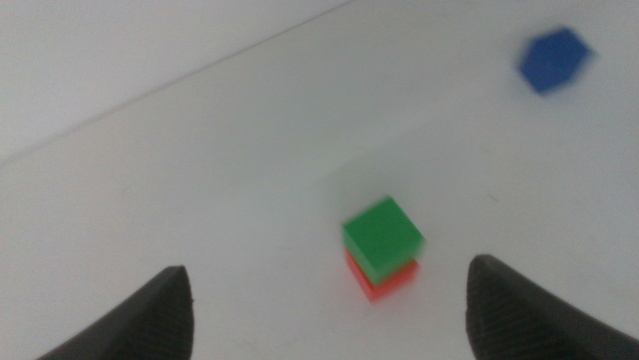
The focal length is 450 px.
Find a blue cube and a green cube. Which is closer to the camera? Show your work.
Blue cube: pixel (557, 51), depth ≈ 51.8 cm
Green cube: pixel (382, 236), depth ≈ 37.1 cm
Comparison: 37.1 < 51.8
Answer: green cube
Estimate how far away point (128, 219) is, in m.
0.516
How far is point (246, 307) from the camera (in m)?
0.460
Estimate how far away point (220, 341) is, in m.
0.445
